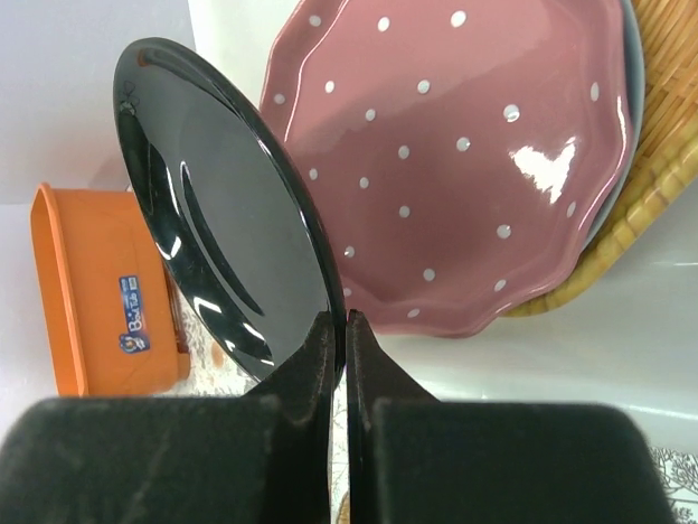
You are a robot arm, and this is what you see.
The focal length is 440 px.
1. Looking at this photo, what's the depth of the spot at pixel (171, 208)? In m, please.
0.215 metres
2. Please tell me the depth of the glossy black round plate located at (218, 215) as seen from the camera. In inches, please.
7.8 inches
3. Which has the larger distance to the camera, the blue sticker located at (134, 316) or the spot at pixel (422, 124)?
the blue sticker located at (134, 316)
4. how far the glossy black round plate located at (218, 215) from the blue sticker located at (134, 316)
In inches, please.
22.2 inches
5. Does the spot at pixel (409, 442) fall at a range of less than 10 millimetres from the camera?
no
